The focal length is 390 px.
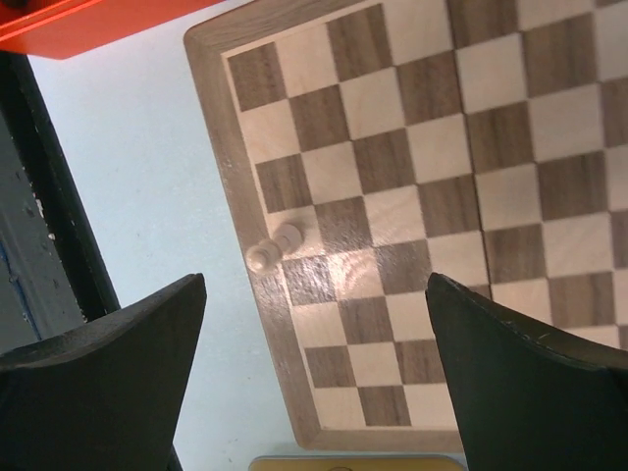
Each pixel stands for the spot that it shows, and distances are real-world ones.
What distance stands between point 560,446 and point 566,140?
159mm

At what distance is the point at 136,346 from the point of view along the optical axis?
94 mm

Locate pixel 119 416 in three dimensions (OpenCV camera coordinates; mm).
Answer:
(-45, 40, 85)

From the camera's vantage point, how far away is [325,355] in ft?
0.820

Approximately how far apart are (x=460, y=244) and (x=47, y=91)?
311 mm

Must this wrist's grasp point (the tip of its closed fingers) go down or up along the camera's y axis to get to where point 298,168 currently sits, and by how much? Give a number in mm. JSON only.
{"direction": "up", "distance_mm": 57}

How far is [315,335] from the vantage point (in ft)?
0.814

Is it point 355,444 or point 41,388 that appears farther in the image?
point 355,444

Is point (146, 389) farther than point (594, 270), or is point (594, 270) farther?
point (594, 270)

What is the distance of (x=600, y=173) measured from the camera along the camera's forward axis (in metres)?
0.182

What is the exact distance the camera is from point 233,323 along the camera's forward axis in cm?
29.4

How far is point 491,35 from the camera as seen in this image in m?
0.179

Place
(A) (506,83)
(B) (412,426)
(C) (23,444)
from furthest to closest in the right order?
(B) (412,426)
(A) (506,83)
(C) (23,444)

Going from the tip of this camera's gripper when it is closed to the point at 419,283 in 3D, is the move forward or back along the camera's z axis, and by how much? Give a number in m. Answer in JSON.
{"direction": "forward", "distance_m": 0.070}

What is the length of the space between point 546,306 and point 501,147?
89 millimetres

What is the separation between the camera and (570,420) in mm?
65

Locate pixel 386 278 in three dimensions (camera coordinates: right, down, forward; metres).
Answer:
(0.040, 0.024, 0.225)

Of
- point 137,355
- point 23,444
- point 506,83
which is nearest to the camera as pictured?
point 23,444

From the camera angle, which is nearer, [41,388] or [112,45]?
[41,388]

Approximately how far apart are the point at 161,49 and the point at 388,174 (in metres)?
0.172

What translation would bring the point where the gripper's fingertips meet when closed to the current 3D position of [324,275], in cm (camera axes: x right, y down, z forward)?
(0.5, 0.6, 8.5)

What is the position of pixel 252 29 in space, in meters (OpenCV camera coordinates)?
(-0.036, -0.113, 0.207)

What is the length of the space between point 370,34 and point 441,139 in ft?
0.210

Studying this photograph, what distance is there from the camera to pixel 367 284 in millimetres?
229

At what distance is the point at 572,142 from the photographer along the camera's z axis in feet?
0.596

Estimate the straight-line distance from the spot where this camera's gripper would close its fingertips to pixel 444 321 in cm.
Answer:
4.9

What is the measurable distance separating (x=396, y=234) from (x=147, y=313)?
14.7cm
